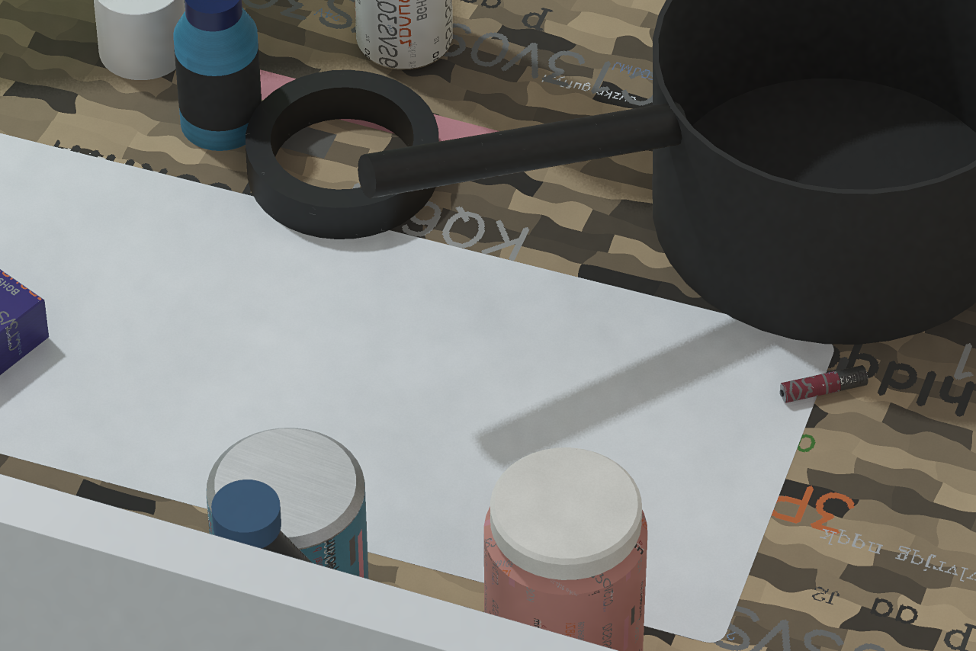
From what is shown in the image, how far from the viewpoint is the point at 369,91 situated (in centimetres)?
222.3

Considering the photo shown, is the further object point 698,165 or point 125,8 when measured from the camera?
point 125,8

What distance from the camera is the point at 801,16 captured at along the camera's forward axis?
2222 millimetres

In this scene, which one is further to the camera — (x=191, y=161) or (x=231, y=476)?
(x=191, y=161)

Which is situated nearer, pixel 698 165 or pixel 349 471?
pixel 349 471

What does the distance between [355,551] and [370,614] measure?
0.510m

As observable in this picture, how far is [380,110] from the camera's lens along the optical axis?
2230 millimetres

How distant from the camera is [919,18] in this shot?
220.9cm

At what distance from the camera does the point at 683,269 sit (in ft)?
7.074

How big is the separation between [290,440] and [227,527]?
15.5 centimetres

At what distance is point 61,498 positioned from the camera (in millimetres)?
1464

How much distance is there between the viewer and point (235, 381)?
2.116 metres

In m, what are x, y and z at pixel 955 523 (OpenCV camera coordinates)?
(0.231, 0.098, 2.053)

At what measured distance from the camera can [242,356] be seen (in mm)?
2128

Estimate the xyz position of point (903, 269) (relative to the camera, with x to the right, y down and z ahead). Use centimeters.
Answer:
(21.0, -2.8, 209.3)

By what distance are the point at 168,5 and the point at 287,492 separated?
403mm

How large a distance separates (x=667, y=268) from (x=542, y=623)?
0.324 metres

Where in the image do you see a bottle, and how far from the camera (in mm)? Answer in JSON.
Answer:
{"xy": [216, 72], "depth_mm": 2183}
